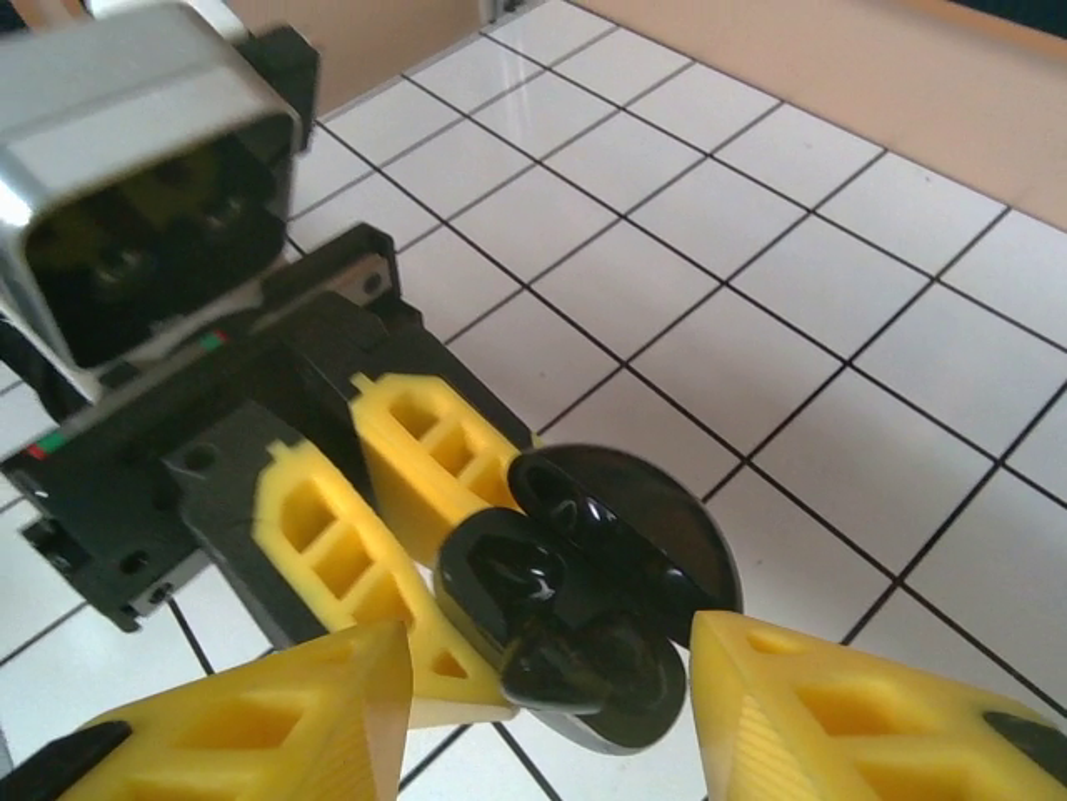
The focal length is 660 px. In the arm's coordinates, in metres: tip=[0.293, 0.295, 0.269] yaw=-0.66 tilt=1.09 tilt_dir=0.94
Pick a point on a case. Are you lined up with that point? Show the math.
Case: at (576, 643)
Going straight down, the gripper lands at: (550, 662)
Offset right in the picture ≈ 0.004 m
Offset up in the picture ≈ 0.003 m
Picture right, in the arm's axes = (cos(yaw), sin(yaw)) = (cos(-0.66), sin(-0.66)) = (0.790, -0.613)
Picture up, in the arm's axes = (-sin(yaw), cos(yaw)) = (0.613, 0.790)
Move = offset right × picture right + offset up × picture up = 0.004 × (0.790, -0.613) + 0.003 × (0.613, 0.790) = (0.005, 0.000) m
New position = tip + move = (0.293, 0.295) + (0.005, 0.000) = (0.298, 0.295) m
Distance to move = √(0.005² + 0.000²) = 0.005 m
Lined up (within 0.02 m)? 0.005 < 0.02, so yes
